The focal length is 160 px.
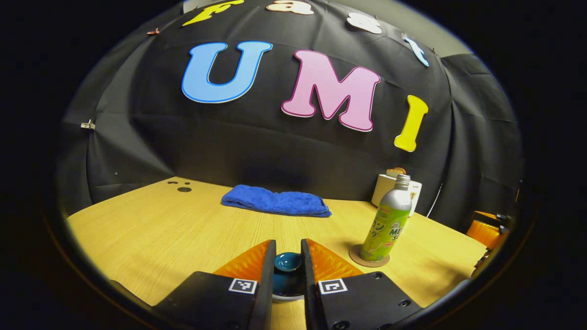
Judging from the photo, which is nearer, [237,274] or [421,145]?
[237,274]

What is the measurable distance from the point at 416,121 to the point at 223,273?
917mm

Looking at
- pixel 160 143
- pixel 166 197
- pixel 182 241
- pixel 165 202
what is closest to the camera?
pixel 182 241

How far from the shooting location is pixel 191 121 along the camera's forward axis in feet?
1.647

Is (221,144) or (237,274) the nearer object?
(237,274)

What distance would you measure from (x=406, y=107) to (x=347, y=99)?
0.345 metres

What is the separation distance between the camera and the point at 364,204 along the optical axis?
0.648 m

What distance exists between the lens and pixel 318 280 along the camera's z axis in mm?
63

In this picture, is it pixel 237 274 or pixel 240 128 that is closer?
pixel 237 274

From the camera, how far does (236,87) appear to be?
0.485 metres

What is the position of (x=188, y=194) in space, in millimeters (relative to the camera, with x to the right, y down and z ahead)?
(-362, 110, 447)

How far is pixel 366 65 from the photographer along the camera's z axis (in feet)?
1.720

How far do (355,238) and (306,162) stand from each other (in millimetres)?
371

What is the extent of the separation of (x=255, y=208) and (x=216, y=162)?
0.283 meters

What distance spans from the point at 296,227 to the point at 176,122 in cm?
62.2

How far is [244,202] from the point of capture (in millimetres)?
440

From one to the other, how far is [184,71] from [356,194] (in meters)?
0.985

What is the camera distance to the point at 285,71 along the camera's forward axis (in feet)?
1.641

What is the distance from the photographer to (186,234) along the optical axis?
228mm

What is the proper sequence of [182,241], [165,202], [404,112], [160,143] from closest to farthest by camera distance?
[182,241]
[165,202]
[160,143]
[404,112]

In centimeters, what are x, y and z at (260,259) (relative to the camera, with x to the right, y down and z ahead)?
(-2.3, 7.5, 9.0)

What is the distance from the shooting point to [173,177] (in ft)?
1.880

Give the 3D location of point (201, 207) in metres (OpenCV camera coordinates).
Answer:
(-0.262, 0.134, 0.380)
